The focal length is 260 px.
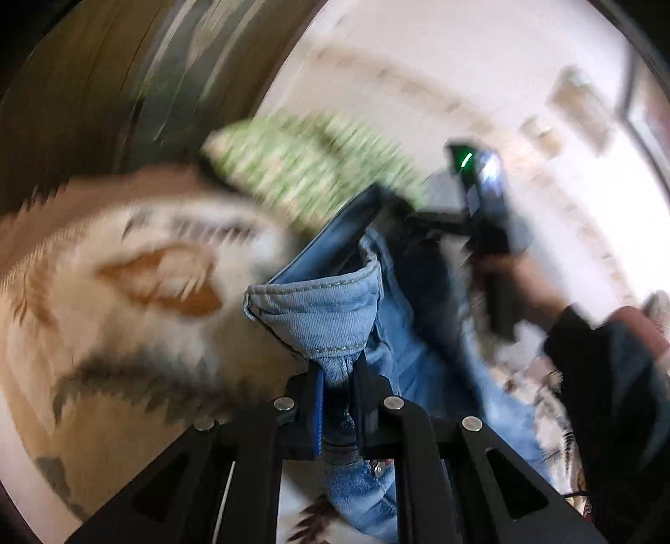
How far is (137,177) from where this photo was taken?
13.00 inches

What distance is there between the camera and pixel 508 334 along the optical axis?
0.767ft

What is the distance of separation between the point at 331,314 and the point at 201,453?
0.074m

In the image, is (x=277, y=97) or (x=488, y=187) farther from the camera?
(x=277, y=97)

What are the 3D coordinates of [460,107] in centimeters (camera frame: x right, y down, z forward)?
(47.0, -66.9, 69.1)

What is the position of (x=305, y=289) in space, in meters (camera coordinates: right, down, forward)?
(-0.011, 0.001, 0.104)

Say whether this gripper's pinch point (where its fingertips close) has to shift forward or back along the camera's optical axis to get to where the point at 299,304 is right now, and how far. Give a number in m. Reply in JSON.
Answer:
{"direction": "back", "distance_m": 0.026}

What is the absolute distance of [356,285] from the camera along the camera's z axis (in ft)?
0.366

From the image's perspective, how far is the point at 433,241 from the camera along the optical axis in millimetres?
239

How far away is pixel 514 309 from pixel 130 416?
363 millimetres

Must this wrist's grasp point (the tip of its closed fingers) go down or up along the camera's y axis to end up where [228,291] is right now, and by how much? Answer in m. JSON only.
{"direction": "up", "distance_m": 0.031}

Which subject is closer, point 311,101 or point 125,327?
point 125,327

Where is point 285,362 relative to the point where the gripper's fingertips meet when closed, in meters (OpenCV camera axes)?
(-0.047, 0.038, 0.113)

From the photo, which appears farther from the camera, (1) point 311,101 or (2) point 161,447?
(1) point 311,101

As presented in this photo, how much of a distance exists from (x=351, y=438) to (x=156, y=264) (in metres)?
0.250

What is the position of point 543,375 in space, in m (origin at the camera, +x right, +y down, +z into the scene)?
(0.697, 0.292, 0.607)

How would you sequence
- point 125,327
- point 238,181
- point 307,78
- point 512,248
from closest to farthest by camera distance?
point 125,327, point 512,248, point 238,181, point 307,78

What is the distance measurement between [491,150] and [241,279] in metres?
0.947

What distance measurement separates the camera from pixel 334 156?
1.839 ft

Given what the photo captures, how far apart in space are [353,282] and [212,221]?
13.68 inches

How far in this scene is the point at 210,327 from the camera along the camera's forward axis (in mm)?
221

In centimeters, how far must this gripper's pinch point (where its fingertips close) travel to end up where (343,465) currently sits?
5.8

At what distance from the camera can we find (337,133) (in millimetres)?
548

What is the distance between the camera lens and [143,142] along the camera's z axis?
558mm

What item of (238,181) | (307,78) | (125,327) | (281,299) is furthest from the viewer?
(307,78)

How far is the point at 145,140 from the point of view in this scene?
560 millimetres
